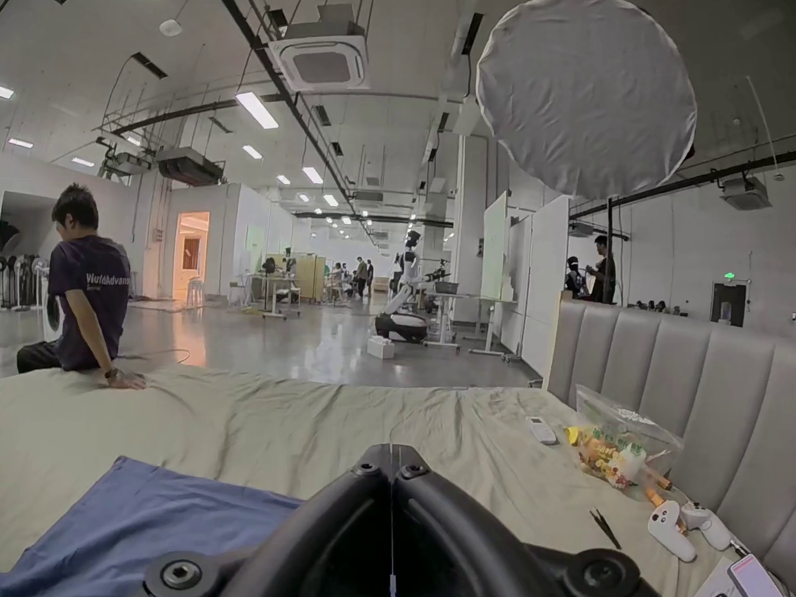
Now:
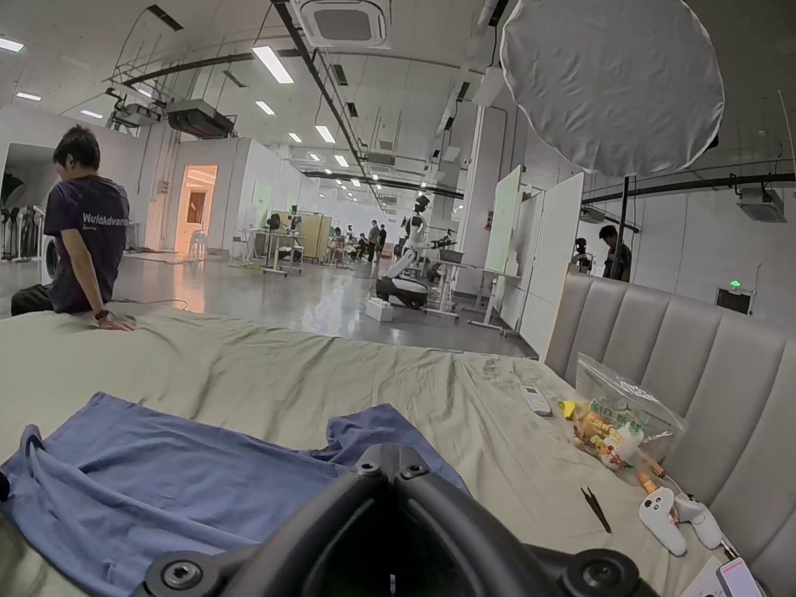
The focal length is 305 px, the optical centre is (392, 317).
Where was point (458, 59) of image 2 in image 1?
[436, 91]
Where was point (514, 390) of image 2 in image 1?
[520, 422]
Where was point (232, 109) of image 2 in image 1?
[220, 155]
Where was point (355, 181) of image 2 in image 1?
[345, 218]
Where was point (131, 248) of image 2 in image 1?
[130, 298]
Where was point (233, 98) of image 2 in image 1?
[221, 144]
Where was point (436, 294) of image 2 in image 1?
[435, 325]
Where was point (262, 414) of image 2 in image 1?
[282, 469]
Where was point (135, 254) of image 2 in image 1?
[133, 303]
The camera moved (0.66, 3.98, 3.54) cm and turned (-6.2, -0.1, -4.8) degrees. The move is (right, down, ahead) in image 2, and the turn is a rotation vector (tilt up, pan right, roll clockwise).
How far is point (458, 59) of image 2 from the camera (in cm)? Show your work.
In image 1: (436, 91)
Lens distortion: too large to triangulate
Depth ≈ 441.5 cm
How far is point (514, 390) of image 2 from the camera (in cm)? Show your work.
In image 1: (520, 422)
Lens distortion: too large to triangulate
Depth ≈ 78.0 cm
